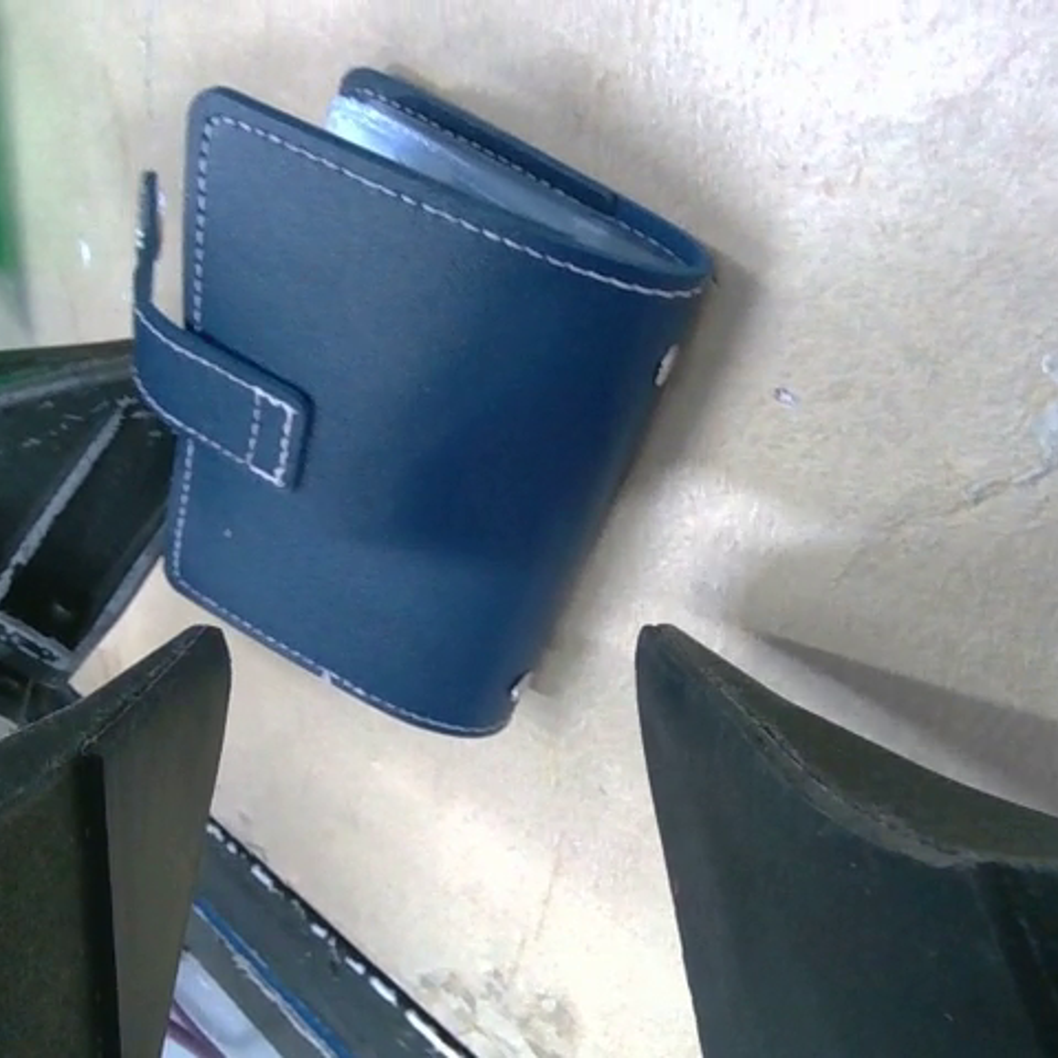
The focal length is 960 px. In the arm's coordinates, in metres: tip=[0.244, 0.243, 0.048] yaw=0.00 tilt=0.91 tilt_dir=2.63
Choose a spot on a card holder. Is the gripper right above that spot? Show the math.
Card holder: at (400, 380)
Going straight down, the gripper lands at: (521, 596)
Gap right in the image ~ -0.012 m
Gap up in the image ~ 0.039 m
Image right, in the arm's axes = (cos(yaw), sin(yaw)) = (cos(0.00), sin(0.00)) = (1.000, 0.000)
Image up, in the arm's axes = (-sin(yaw), cos(yaw)) = (0.000, 1.000)
Move = gap right * image right + gap up * image up = -0.012 * (1.000, 0.000) + 0.039 * (0.000, 1.000) = (-0.012, 0.039) m
Goal = tip + move = (0.244, 0.243) + (-0.012, 0.039) = (0.232, 0.282) m
Distance to move = sqrt((-0.012)**2 + 0.039**2) = 0.041 m
Lined up (within 0.02 m)? 0.041 >= 0.02, so no
